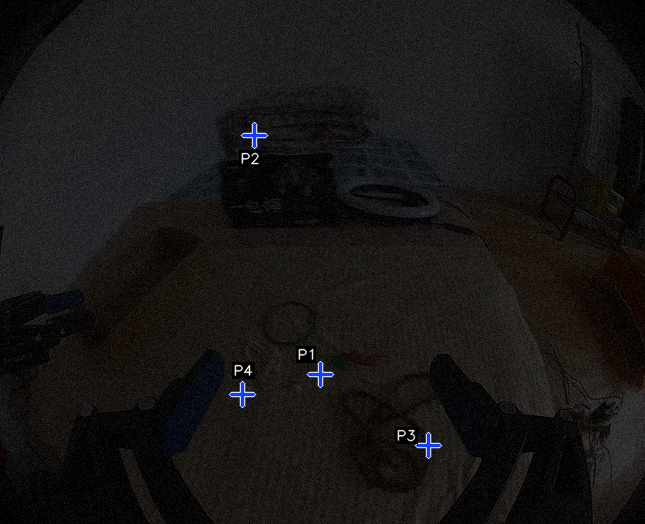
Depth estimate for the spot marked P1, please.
26.2 cm
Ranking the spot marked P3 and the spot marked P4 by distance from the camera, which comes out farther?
The spot marked P4
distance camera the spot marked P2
103.5 cm
